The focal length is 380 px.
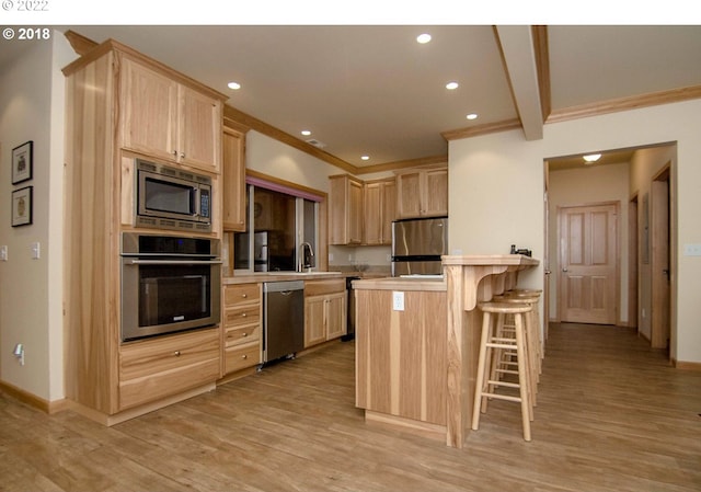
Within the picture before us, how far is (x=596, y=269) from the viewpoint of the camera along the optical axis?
6172 mm

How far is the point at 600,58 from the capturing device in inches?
116

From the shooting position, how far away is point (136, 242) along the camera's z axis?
2.44m

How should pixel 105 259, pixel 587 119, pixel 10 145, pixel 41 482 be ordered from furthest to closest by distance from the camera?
pixel 587 119
pixel 10 145
pixel 105 259
pixel 41 482

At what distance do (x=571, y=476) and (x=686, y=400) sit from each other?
1.69 m

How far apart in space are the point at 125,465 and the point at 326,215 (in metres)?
4.09

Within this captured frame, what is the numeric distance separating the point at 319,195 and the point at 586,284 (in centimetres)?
460

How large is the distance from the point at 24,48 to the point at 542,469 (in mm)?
4231

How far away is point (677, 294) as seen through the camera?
11.8 feet

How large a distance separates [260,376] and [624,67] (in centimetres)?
401

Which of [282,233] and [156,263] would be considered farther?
[282,233]

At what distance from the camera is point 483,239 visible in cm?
450

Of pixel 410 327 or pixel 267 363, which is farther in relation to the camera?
pixel 267 363

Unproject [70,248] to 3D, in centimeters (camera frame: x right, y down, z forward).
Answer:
(-191, 1, 260)

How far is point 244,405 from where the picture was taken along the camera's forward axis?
8.72ft

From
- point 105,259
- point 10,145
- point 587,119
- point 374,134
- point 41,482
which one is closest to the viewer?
point 41,482

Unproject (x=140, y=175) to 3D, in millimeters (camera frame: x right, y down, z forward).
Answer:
(-1376, -460, 2494)

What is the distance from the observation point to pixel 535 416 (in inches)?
95.7

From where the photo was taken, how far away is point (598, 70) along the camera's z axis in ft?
10.3

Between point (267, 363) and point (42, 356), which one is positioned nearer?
point (42, 356)

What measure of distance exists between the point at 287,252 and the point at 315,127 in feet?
5.41

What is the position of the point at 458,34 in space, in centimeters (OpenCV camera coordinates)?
(75, -146, 263)

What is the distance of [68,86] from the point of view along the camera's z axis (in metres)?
2.66
